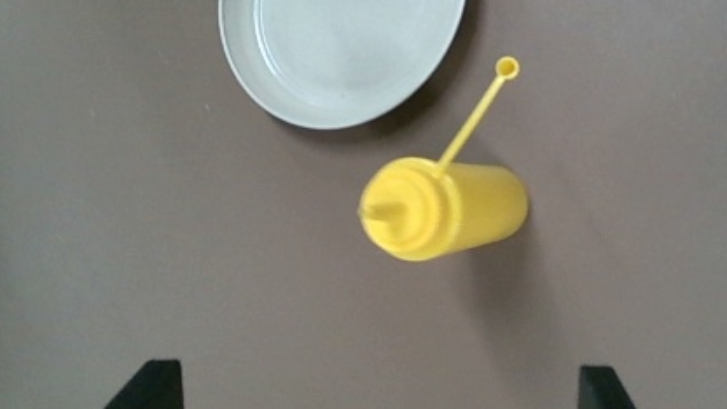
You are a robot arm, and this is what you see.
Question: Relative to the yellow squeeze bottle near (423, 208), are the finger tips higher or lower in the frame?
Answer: Lower.

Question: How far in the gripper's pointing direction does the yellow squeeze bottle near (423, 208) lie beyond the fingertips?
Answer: 0.132 metres.

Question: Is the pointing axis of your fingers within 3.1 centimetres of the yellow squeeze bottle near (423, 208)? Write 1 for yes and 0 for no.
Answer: 1

